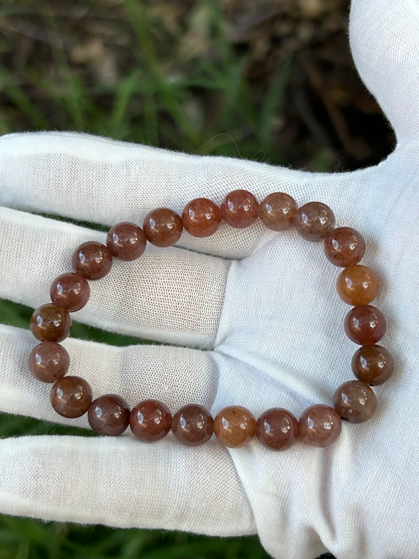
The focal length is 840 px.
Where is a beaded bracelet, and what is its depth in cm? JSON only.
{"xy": [229, 416], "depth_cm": 17.7}
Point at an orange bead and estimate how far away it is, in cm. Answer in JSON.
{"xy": [235, 426], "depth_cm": 17.6}
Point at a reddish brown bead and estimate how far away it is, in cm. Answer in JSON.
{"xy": [48, 362], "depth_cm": 18.0}
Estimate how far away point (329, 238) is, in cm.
18.8
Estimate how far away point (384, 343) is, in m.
0.185
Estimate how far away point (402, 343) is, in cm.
18.0
